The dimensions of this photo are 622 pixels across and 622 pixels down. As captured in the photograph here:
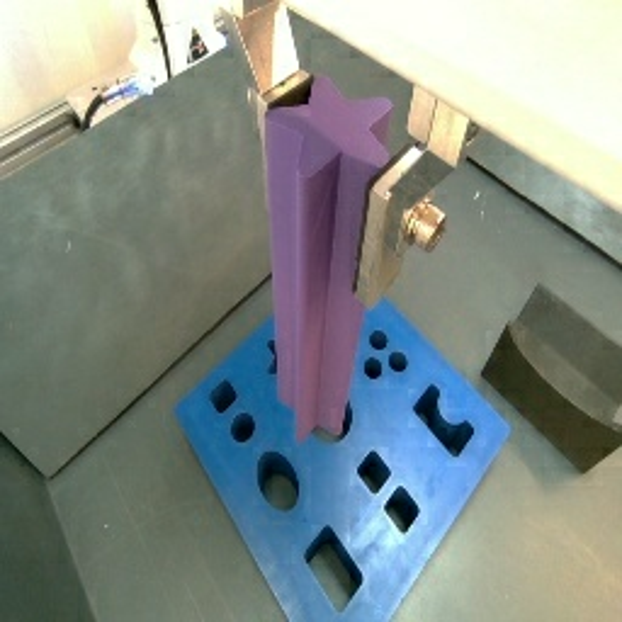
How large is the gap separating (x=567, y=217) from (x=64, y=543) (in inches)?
27.06

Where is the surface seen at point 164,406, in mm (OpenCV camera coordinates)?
(-159, 80, 433)

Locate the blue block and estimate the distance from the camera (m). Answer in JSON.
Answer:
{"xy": [462, 475], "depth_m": 0.339}

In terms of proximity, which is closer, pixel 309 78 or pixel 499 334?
pixel 309 78

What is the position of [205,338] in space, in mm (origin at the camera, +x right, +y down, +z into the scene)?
(-122, 24, 473)

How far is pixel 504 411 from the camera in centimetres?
41.7

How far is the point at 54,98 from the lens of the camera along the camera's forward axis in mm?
674

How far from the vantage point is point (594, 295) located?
48.2 centimetres

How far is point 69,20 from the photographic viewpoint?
633mm

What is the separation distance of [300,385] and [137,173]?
1.000ft

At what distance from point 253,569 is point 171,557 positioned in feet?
0.265

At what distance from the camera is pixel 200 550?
1.196 feet

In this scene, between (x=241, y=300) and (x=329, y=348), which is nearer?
(x=329, y=348)

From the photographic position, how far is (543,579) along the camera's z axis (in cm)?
34.3

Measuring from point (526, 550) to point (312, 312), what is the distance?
330mm

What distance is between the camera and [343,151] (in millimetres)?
121

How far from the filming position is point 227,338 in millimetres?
471

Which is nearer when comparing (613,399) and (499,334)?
(613,399)
